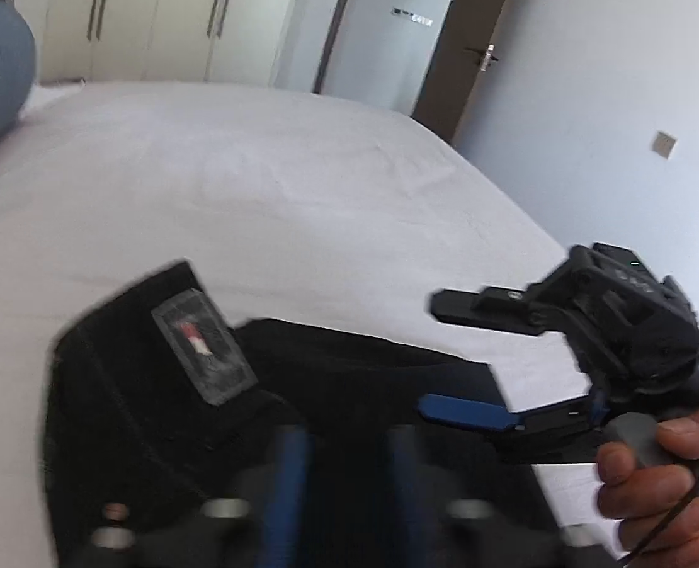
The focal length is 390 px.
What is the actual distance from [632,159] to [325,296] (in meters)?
1.54

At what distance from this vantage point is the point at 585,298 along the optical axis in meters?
0.15

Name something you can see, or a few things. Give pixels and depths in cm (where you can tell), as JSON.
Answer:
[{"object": "open brown door", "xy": [478, 25], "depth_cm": 201.2}, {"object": "white bed sheet", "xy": [220, 182], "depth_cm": 55.5}, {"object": "grey label", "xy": [204, 352]}]

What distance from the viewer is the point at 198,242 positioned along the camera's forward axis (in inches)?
16.53

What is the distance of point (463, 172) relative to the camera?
92.7cm

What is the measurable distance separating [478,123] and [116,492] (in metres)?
2.44

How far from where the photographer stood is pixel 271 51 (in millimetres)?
2022

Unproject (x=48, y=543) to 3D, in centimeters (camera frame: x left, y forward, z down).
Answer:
(19.0, 14.4, 15.3)

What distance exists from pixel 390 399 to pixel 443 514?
22.1 centimetres

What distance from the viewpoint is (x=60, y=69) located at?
5.475 feet

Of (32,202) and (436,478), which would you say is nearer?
(436,478)

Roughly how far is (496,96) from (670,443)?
2.35 metres

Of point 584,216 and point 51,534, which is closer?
point 51,534

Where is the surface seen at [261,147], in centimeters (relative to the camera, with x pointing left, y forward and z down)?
(17.2, 72.4, -27.5)

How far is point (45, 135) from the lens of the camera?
2.098 ft

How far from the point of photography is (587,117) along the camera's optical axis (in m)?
1.42

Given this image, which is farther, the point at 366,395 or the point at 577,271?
the point at 366,395

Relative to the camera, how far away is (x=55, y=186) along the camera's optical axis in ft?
1.55
